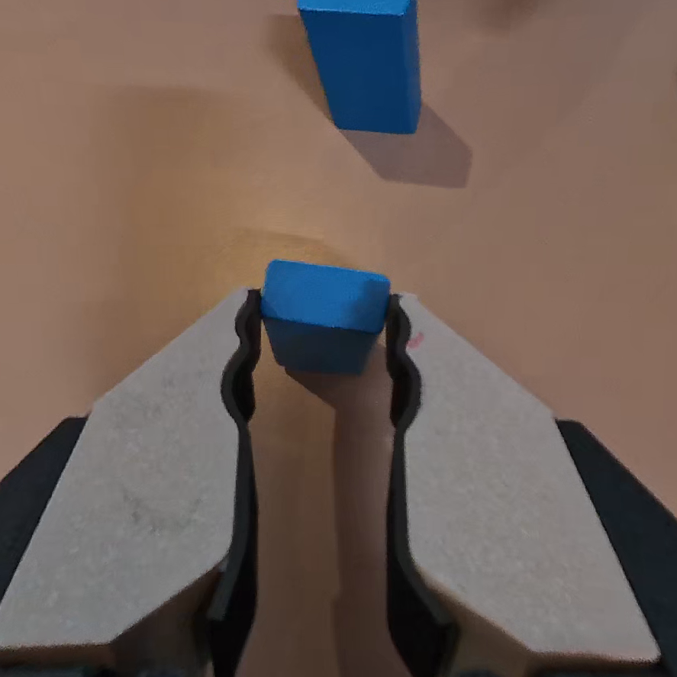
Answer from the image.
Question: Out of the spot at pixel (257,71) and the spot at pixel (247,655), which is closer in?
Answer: spot at pixel (247,655)

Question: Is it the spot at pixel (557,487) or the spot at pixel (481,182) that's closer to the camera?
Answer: spot at pixel (557,487)

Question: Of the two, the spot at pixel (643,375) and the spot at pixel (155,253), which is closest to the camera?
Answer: spot at pixel (643,375)

